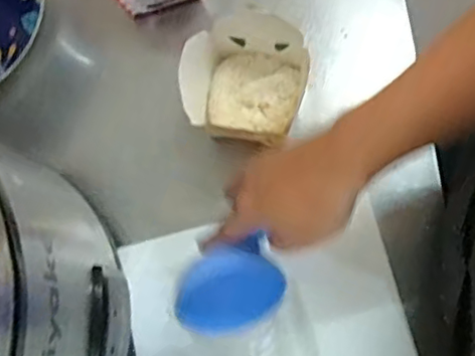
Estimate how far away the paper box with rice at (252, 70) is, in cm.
69.2
